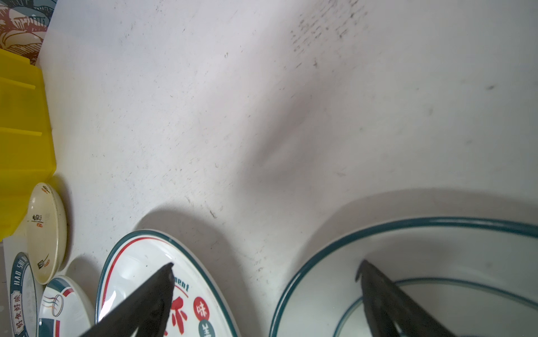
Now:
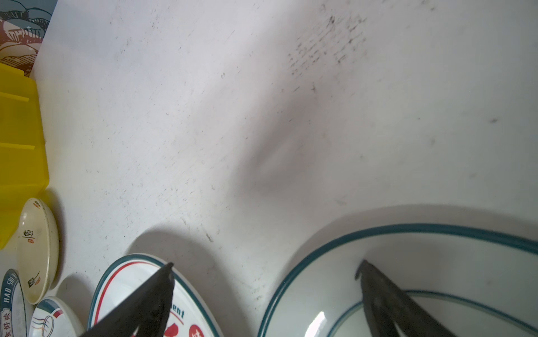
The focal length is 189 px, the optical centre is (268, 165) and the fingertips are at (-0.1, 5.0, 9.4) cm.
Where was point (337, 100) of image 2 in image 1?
[339, 74]
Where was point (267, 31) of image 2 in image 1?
[270, 9]
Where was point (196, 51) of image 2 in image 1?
[200, 32]
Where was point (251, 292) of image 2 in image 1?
[253, 264]
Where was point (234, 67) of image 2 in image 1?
[237, 46]
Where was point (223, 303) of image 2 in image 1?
[226, 276]
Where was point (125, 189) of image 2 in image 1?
[130, 171]
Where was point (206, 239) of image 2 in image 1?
[210, 215]
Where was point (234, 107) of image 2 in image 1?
[238, 86]
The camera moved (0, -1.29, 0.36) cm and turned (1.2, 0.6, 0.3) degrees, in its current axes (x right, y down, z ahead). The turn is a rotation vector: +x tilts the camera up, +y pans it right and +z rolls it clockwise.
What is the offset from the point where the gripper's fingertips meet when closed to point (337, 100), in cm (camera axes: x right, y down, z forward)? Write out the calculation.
Same point in image 1: (339, 74)
Lens distortion: small, but non-square pixels can throw off triangulation
Estimated depth ≈ 11.0 cm
Right of the camera ≈ 4.1 cm
Down from the camera ≈ -3.6 cm
From the fingertips = (right, down, depth) - fingertips = (4.1, -3.6, 11.0) - (-0.1, 5.0, 9.4) = (4.2, -8.6, 1.6) cm
Is that point where the fingertips would close? no
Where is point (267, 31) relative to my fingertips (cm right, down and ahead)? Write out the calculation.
Same point in image 1: (270, 9)
Lens distortion: small
Without the rotation = (270, 9) rotated by (-1.2, -0.6, -0.3) degrees = (267, 16)
Disparity in y = 16 - 31 = -15 px
Pixels from centre = 16 - 165 = -149 px
Depth = (focal length * move down - pixels from centre * move ahead) / disparity = (189 * (-1.29) - (-149) * 0.36) / (-15) = (-243.81 - (-53.64)) / (-15) = -190.17 / (-15) = 12.7 cm
Right of the camera ≈ 0.0 cm
Down from the camera ≈ -8.5 cm
From the fingertips = (right, down, depth) - fingertips = (0.0, -8.5, 12.7) - (-0.1, 5.0, 9.4) = (0.1, -13.5, 3.3) cm
Is that point where the fingertips would close? no
